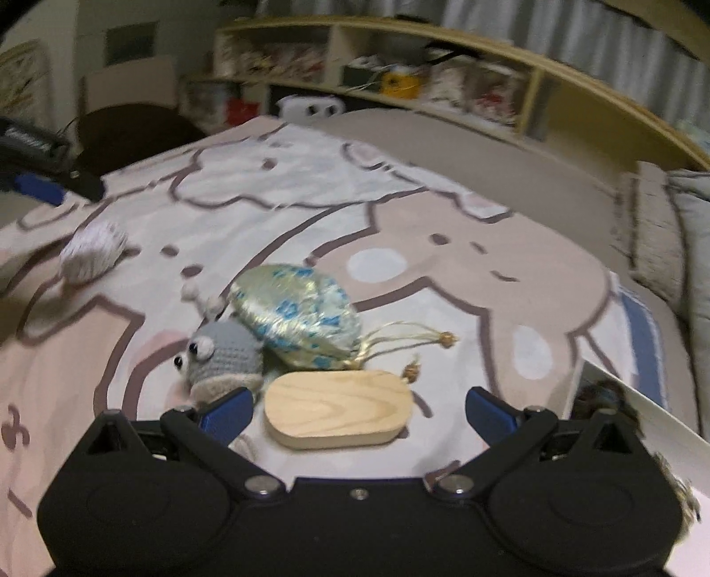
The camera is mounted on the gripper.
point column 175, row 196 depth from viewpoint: 35 cm.
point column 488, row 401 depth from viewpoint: 11 cm.
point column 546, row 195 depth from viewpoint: 61 cm.
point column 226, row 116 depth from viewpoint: 135 cm.
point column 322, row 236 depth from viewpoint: 34 cm.
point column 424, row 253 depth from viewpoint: 35 cm.
